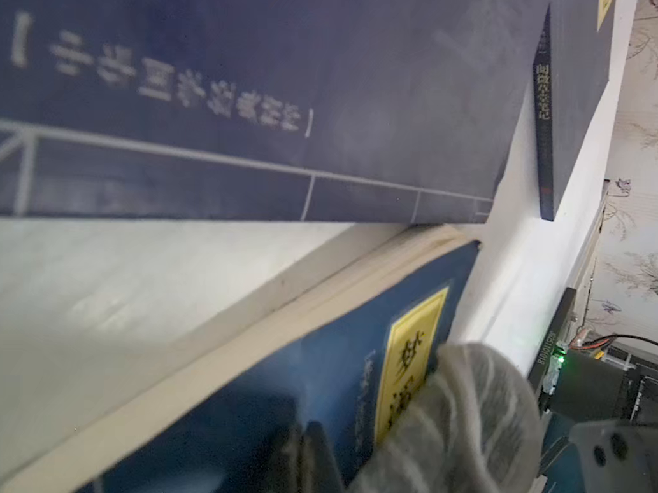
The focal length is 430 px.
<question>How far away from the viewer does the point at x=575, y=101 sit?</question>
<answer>25.0 cm.</answer>
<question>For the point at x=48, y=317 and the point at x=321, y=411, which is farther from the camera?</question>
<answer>The point at x=321, y=411.</answer>
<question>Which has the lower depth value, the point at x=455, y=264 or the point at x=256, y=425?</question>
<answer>The point at x=256, y=425.</answer>
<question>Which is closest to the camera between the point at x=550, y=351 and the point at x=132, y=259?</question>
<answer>The point at x=132, y=259.</answer>
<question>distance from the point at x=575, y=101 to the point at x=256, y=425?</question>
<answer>25.2 cm.</answer>
